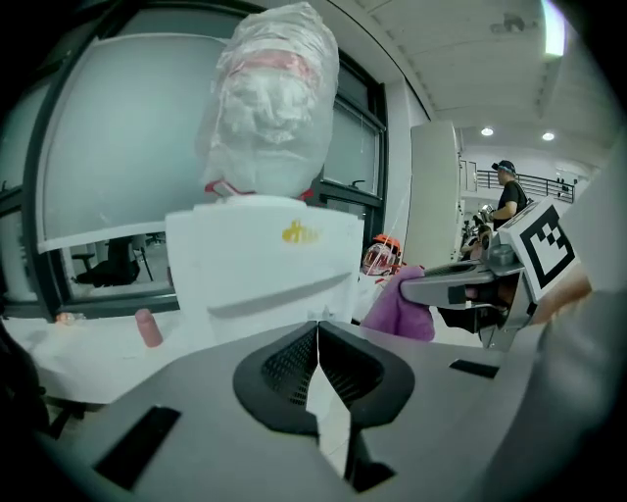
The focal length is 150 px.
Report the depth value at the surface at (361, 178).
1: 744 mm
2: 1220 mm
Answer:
2: 1220 mm
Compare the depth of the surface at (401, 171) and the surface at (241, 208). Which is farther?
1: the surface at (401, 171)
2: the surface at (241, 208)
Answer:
1: the surface at (401, 171)
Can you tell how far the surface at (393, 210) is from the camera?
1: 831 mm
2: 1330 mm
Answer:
2: 1330 mm
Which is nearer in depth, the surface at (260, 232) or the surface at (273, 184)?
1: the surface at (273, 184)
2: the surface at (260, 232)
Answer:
2: the surface at (260, 232)
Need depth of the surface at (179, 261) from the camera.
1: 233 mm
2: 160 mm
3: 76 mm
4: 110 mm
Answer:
4: 110 mm
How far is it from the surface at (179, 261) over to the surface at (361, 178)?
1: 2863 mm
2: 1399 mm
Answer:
2: 1399 mm
